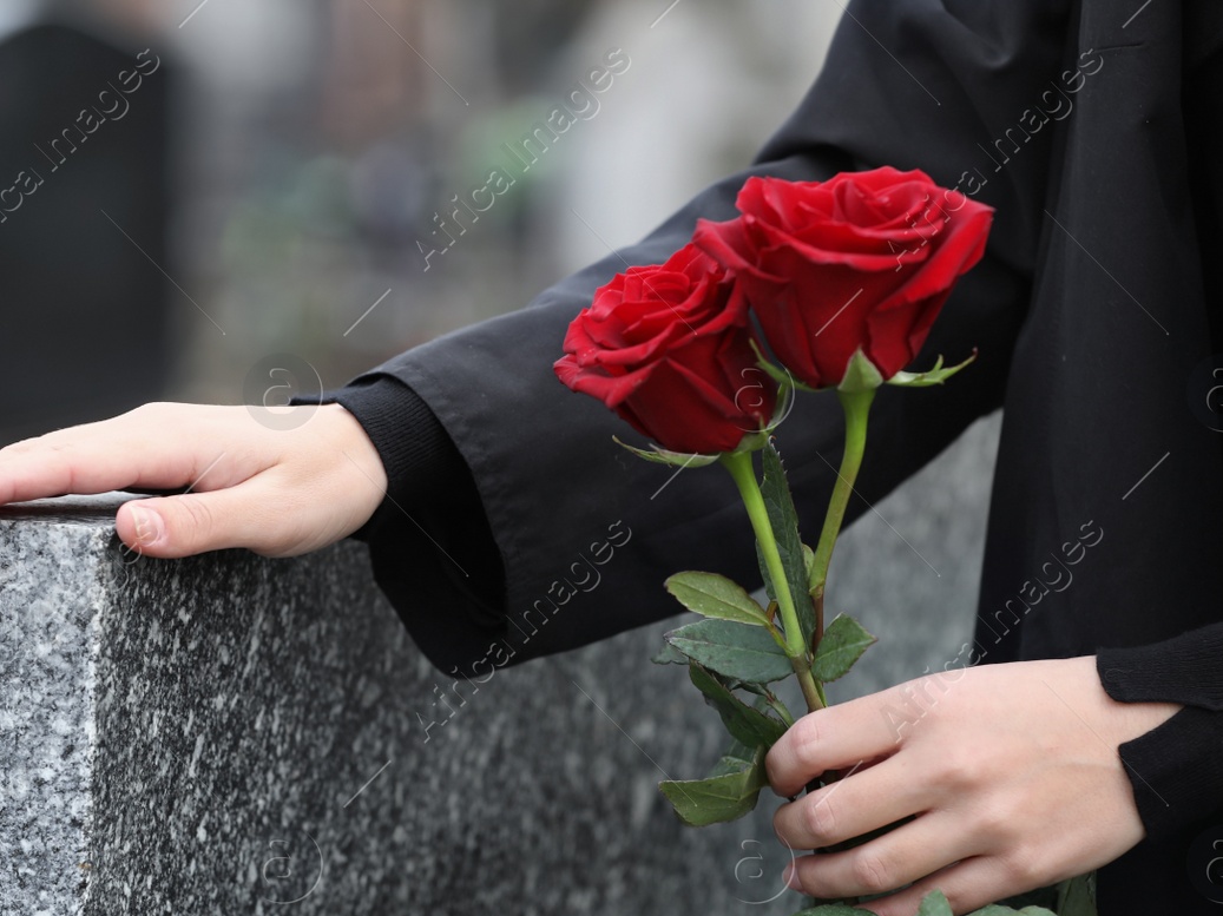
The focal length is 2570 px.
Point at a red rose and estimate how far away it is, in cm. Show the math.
Location: (848, 264)
Edges: (735, 276), (984, 245)
Size in the image = √((984 − 735)² + (276 − 245)²) = 251 px
Physical size ≈ 8.2 cm
Distance from the camera = focal length × physical size ÷ size in the image = 2570 × 8.2 ÷ 251 = 84.0 cm
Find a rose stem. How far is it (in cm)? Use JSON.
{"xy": [814, 700], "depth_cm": 91.9}
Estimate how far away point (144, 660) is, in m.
0.927
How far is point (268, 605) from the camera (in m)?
1.025
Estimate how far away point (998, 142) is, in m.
1.093
